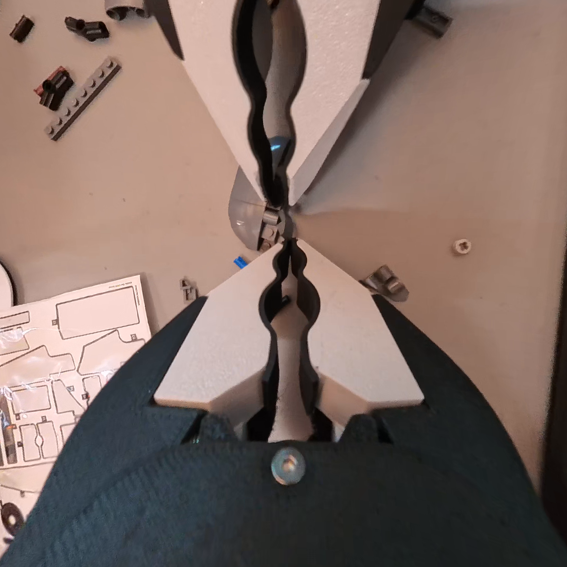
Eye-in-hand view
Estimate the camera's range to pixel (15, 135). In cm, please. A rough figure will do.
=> 19 centimetres.
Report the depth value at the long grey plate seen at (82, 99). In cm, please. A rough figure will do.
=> 17 centimetres.
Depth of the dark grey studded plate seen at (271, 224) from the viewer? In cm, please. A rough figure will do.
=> 15 centimetres.
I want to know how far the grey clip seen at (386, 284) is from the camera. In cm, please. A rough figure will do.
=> 15 centimetres.
